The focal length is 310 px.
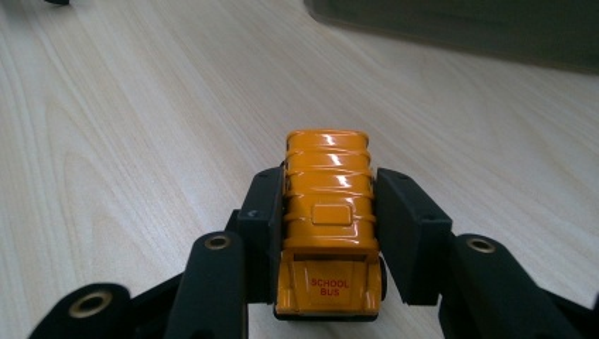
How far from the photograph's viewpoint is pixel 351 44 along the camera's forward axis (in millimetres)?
178

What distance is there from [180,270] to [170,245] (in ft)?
0.040

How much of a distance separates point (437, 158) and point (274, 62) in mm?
102

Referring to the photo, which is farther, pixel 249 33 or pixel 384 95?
pixel 249 33

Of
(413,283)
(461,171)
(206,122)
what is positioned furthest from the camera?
(206,122)

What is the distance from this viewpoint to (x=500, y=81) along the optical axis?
15.9 cm

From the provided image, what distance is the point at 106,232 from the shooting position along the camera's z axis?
135 mm

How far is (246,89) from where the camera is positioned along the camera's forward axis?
0.549 ft

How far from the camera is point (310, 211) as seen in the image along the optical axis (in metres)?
0.090

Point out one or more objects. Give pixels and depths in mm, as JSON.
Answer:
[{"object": "yellow toy school bus", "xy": [328, 226], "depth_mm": 88}]

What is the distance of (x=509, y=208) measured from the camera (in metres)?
0.129

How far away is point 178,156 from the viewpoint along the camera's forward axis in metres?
0.151

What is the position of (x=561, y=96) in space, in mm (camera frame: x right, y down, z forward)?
(132, -37, 153)

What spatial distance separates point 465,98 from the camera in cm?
15.6

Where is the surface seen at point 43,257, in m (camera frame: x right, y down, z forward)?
(-0.111, 0.038, 0.132)

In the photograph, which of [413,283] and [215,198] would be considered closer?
[413,283]

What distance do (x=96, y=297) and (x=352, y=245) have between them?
5.9 centimetres

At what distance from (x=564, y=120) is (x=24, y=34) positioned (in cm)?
32.0
